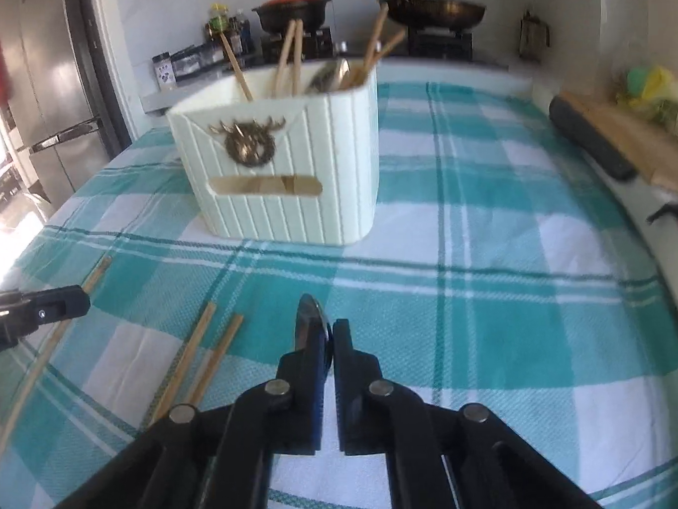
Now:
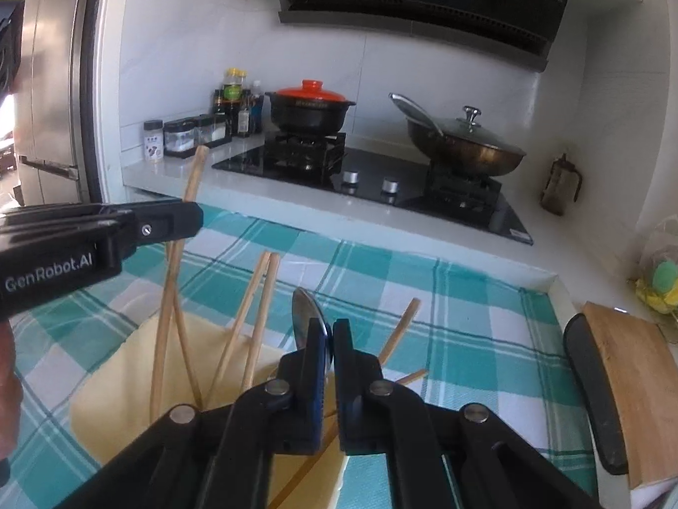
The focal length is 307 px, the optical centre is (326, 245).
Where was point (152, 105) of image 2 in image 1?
[154, 47]
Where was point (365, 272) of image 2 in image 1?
hidden
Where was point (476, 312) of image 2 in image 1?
[469, 108]
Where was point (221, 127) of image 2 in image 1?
[218, 50]
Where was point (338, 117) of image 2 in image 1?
[320, 13]
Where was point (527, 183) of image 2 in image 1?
[505, 43]
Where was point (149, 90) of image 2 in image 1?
[149, 34]
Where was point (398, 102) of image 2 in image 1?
out of view
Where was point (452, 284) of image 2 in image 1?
[444, 96]
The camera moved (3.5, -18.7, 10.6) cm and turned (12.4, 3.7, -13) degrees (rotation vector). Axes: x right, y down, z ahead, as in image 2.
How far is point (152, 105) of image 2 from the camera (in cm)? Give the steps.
In image 1: (154, 47)
Lens distortion: too large to triangulate
Depth by eye ≈ 69.5 cm
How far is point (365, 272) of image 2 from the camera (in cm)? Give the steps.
In image 1: hidden, so can't triangulate
Depth by eye ≈ 49.2 cm
